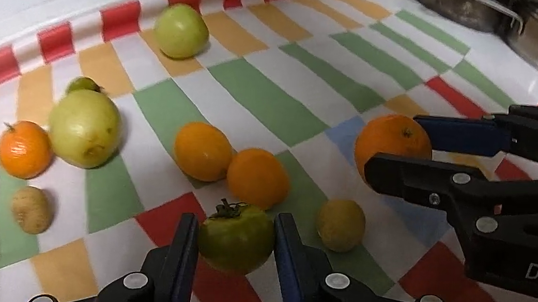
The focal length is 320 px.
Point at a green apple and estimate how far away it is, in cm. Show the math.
Location: (181, 32)
Edge pixels: (156, 44), (204, 20)
Apparent size = sqrt((204 - 156)**2 + (44 - 20)**2) = 54 px
True size ~ 4.7 cm
Distance from the camera = focal length * true size / apparent size = 320 * 4.7 / 54 = 27.9 cm
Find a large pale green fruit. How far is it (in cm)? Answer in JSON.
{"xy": [86, 129], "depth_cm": 17.3}
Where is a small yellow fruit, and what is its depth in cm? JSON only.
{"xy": [340, 224], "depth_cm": 14.6}
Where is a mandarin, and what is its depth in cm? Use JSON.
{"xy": [25, 149], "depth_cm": 17.3}
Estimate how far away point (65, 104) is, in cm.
17.5
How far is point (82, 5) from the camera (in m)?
0.294
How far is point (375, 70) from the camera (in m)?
0.283
